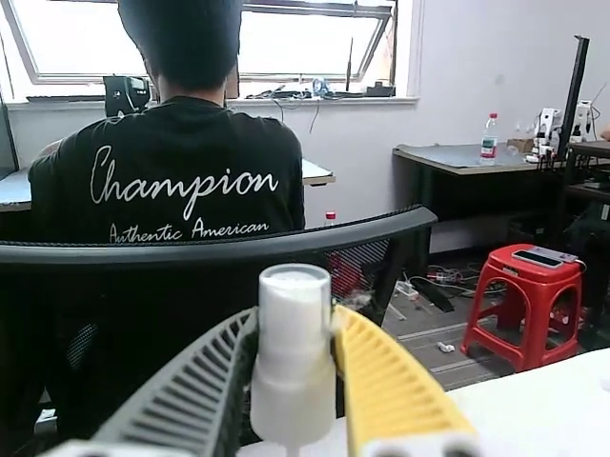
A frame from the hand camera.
### Point x=546, y=88 is how far from the camera?
(a) 161 cm (b) 228 cm (c) 322 cm (d) 114 cm
(b)

### Depth estimate for point x=587, y=90, please.
(a) 234 cm (b) 68 cm (c) 126 cm
(a)

### Tell me the distance from the camera to point x=213, y=163.
(a) 15 cm (b) 67 cm (c) 41 cm (d) 25 cm
(b)

### Work out which of point x=45, y=23 and point x=392, y=95 is closer to the camera.
(a) point x=392, y=95 (b) point x=45, y=23
(b)

### Tell me the distance from the viewpoint to point x=56, y=205.
(a) 65 cm (b) 142 cm
(a)

### Can you estimate how far point x=446, y=289 is from point x=587, y=90?
(a) 259 cm (b) 137 cm (c) 489 cm (d) 922 cm
(b)

